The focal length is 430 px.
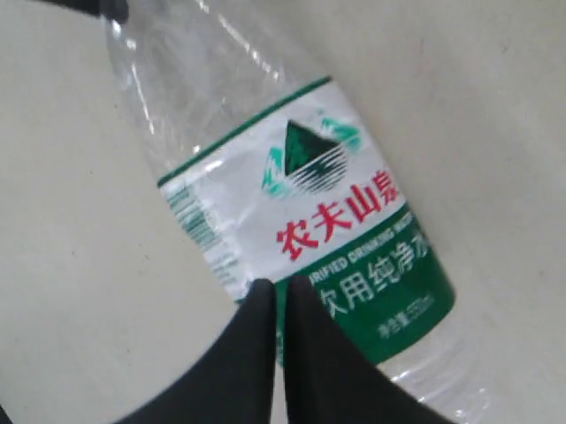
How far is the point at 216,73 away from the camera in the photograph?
18.6cm

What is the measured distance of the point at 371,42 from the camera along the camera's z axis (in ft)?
0.561

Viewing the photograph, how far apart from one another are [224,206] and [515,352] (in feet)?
0.434

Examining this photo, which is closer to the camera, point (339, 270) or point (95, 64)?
point (339, 270)

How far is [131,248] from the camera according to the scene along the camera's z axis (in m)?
0.225

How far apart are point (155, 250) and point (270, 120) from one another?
115 mm

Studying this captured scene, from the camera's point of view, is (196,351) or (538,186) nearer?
(538,186)

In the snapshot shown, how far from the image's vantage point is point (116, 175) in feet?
0.717

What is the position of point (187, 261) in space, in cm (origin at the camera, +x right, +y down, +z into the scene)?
(-4.7, 3.4, 21.6)

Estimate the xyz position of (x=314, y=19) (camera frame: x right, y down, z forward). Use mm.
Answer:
(13, -69, 176)

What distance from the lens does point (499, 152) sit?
0.165 meters

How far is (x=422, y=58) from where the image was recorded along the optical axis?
167 millimetres

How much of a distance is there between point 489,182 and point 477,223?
0.65 inches

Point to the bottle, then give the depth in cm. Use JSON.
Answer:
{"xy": [300, 203], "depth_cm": 13.6}

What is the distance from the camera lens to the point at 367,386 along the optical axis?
0.225 ft

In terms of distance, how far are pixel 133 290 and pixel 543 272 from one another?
189 millimetres

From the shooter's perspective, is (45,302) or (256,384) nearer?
(256,384)

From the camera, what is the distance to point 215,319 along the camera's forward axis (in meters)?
0.218
